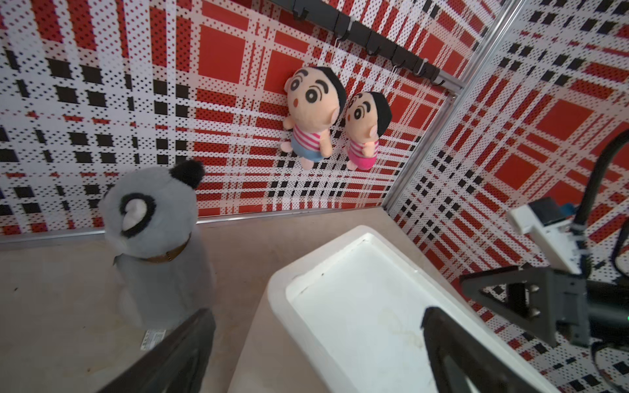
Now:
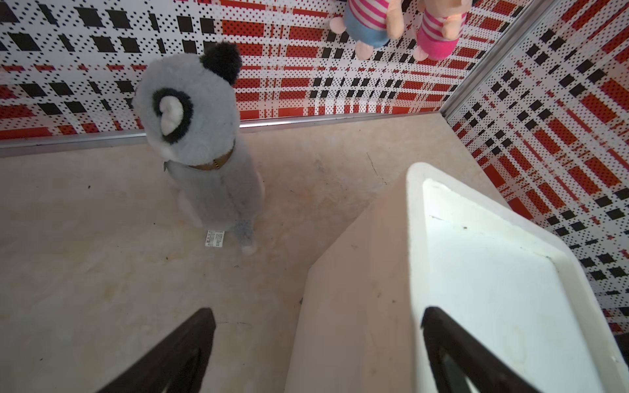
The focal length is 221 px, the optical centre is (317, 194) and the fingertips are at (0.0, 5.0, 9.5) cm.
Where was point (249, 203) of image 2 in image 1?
[198, 295]
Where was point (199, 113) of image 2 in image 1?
[160, 211]
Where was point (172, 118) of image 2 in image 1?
[135, 216]
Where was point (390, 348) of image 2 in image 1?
out of view
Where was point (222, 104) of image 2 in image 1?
[183, 204]
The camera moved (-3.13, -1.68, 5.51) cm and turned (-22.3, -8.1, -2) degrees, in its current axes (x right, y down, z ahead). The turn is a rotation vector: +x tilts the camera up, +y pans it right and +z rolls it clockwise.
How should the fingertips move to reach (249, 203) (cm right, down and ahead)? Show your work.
Match in image 1: (198, 295)
Lens distortion: small
Without the rotation = (198, 295) rotated by (22.3, 8.1, 2) degrees = (242, 197)
Shift in x = 242 - 249 = -7 px, too small to triangulate
Depth ≈ 34.1 cm
Right of the camera = (x - centre x) · depth / focal length = (249 - 317) · 34.1 / 221 = -10.5 cm
Down from the camera = (y - centre y) · depth / focal length = (203 - 194) · 34.1 / 221 = 1.4 cm
From the fingertips = (right, down, depth) - fingertips = (-10.5, 1.4, 34.1) - (0.0, 5.0, 9.5) = (-10.5, -3.6, 24.6) cm
Between the fingers? no
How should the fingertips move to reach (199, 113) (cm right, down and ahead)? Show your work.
Match in image 1: (160, 211)
Lens distortion: small
Without the rotation = (160, 211) rotated by (22.3, 8.1, 2) degrees = (198, 120)
Shift in y = 120 - 113 = 7 px, too small to triangulate
Depth ≈ 22.7 cm
Right of the camera ≈ -12.2 cm
Down from the camera ≈ -7.8 cm
From the fingertips = (right, down, depth) - fingertips = (-12.2, -7.8, 22.7) - (0.0, 5.0, 9.5) = (-12.2, -12.8, 13.2) cm
Between the fingers? no
